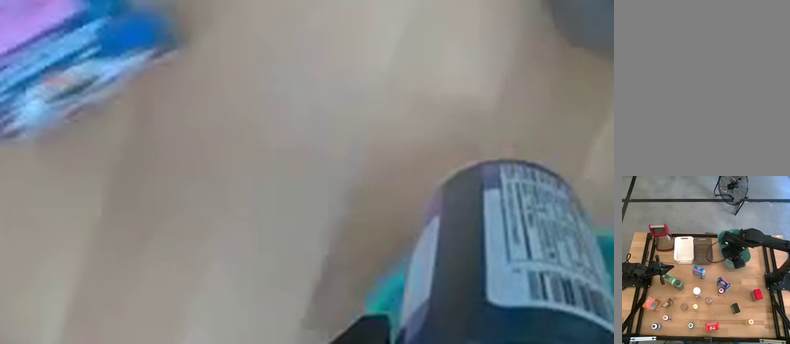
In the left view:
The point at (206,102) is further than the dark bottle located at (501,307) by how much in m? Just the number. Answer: 0.242
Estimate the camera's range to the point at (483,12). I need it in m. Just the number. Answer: 0.324
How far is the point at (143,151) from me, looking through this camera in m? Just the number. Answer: 0.329
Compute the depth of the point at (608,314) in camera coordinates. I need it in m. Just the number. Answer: 0.088
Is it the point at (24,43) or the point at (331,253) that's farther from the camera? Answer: point at (331,253)
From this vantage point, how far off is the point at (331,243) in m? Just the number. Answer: 0.331
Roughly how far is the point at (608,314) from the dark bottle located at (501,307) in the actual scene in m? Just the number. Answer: 0.014
